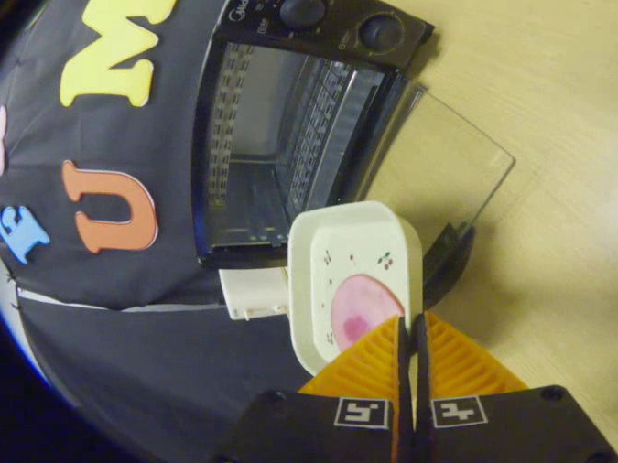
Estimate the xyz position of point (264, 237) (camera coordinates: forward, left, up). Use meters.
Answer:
(0.392, 0.061, -0.010)

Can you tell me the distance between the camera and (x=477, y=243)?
0.668 feet

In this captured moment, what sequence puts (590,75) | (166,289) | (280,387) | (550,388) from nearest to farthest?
(550,388)
(590,75)
(280,387)
(166,289)

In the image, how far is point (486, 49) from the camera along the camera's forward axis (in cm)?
15.6

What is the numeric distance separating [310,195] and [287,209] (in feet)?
0.218

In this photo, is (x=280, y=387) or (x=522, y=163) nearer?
(x=522, y=163)

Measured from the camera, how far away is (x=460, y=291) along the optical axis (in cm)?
22.5

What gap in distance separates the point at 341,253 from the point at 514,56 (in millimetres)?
214

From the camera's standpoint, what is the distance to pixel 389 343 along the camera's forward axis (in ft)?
0.371

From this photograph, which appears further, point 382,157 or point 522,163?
point 382,157

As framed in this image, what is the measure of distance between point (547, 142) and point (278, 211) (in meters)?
0.351

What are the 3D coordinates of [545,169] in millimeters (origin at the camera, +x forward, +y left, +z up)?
(138, -148, 44)

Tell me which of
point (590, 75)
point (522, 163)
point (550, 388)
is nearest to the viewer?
point (550, 388)

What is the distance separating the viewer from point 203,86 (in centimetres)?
19.9

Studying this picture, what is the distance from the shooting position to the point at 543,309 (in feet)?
0.486

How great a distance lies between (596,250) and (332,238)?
0.189 m

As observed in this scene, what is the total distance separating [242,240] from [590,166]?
0.377m

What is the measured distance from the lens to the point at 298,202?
15.75 inches

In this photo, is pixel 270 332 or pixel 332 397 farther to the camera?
pixel 270 332

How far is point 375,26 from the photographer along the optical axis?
0.576 feet

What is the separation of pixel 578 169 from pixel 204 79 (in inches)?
10.91

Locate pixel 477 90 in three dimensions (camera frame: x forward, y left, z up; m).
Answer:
(0.177, -0.125, 0.128)

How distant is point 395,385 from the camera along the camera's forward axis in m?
0.083
